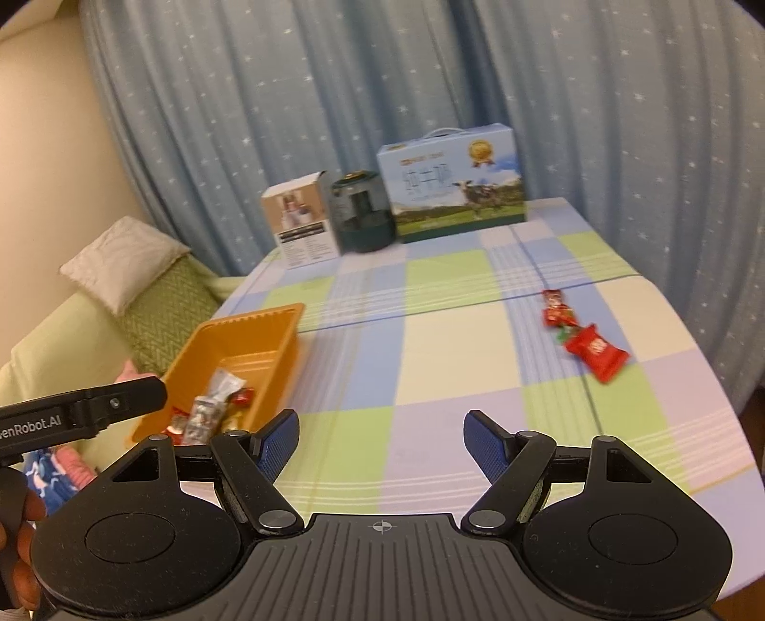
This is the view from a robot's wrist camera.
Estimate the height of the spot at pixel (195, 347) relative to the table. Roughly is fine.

approx. 57 mm

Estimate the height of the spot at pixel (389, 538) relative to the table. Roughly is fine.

approx. 250 mm

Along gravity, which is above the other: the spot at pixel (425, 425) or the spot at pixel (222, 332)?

the spot at pixel (222, 332)

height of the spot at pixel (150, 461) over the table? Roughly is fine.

approx. 255 mm

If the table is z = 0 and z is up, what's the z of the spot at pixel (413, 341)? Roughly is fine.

approx. 0 mm

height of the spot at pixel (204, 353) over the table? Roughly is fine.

approx. 38 mm

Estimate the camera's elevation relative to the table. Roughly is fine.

approx. 308 mm

